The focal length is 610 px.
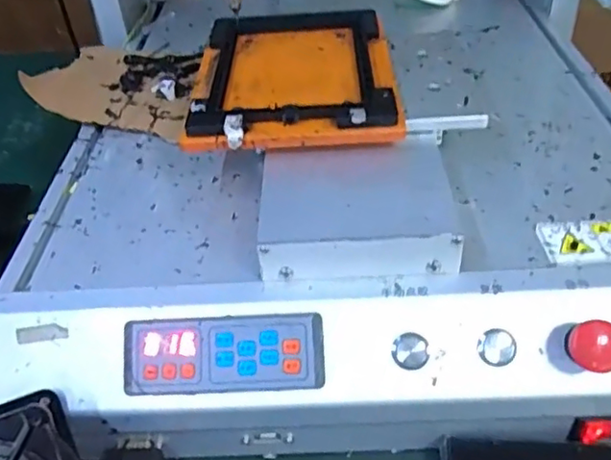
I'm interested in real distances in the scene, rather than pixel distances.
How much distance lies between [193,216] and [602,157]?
0.302 m

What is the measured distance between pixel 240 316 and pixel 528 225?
195 millimetres

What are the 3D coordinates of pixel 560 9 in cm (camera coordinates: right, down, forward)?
(26.8, -23.1, 63.8)

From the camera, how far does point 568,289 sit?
0.354 metres

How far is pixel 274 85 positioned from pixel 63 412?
26.9 cm

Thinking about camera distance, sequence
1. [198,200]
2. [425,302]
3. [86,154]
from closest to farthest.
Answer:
[425,302]
[198,200]
[86,154]

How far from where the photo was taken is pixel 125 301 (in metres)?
0.372

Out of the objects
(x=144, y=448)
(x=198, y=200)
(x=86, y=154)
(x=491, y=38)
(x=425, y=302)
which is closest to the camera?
(x=425, y=302)

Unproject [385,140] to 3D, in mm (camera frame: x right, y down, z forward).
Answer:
(54, -60, 410)

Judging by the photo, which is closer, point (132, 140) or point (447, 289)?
point (447, 289)

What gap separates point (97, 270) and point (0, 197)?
0.337 meters

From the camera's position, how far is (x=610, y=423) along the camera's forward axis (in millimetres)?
384

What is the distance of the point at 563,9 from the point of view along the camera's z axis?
2.092ft

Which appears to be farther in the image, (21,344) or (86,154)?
(86,154)

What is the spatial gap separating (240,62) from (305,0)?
22.5cm

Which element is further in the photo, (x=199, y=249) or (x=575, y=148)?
(x=575, y=148)

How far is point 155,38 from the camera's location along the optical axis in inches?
26.66

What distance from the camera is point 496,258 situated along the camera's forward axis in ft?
1.229

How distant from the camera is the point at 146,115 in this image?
525mm

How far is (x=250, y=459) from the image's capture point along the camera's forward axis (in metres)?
0.412

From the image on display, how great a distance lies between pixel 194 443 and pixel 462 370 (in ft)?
0.626

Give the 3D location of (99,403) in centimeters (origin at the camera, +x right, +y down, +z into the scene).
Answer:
(-12.0, 10.1, 35.4)

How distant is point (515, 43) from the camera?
1.994ft
